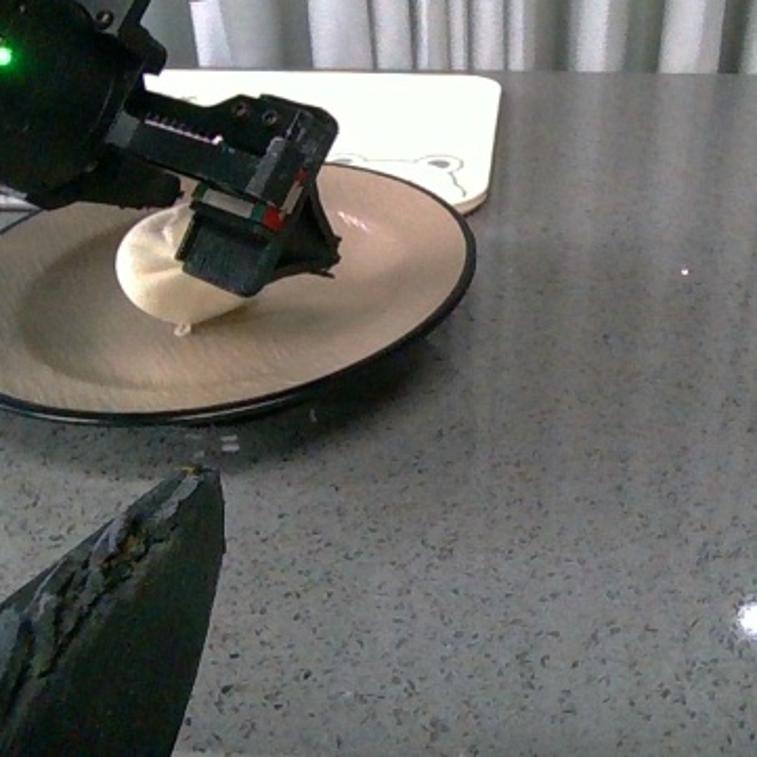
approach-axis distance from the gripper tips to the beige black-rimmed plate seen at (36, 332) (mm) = 211
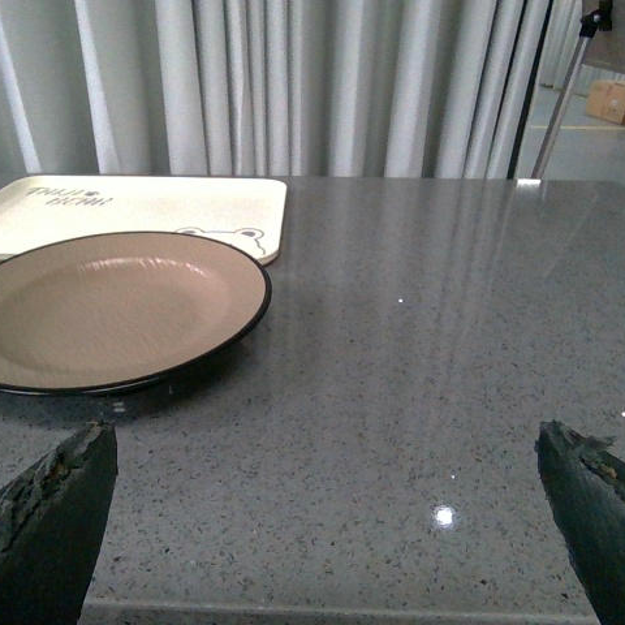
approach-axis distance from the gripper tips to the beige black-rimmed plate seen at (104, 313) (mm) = 264
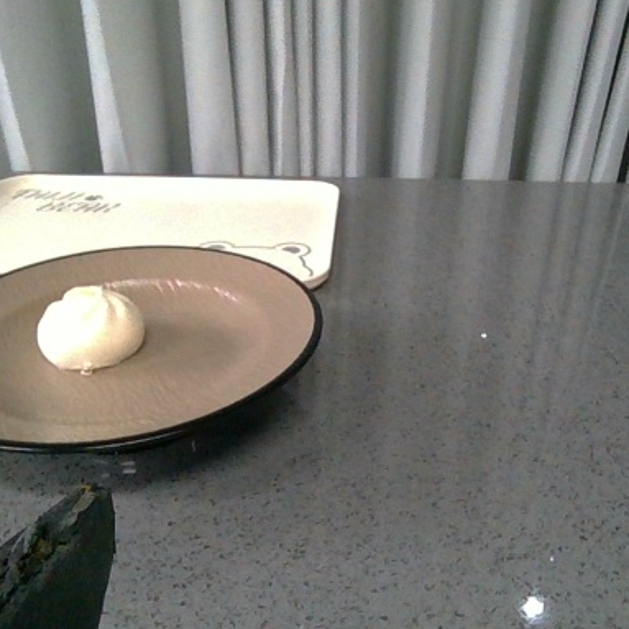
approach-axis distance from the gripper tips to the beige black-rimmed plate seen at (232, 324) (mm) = 288
